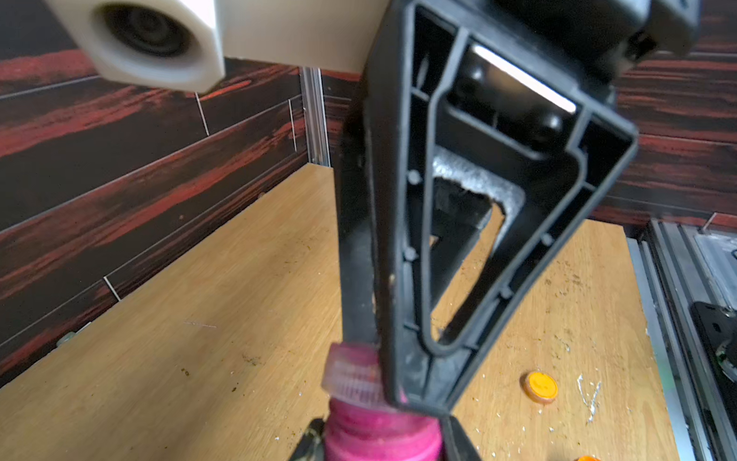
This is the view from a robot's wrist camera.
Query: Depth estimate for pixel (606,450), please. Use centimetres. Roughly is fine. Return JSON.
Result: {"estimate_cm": 29}
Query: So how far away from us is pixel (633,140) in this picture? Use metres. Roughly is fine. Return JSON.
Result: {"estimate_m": 0.08}
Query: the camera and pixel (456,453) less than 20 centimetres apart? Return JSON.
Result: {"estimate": true}
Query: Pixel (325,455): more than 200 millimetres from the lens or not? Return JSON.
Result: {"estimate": false}
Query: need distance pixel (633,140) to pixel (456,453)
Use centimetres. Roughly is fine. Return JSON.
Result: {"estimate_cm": 8}
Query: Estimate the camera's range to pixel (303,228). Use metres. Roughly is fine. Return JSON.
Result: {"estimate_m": 0.59}
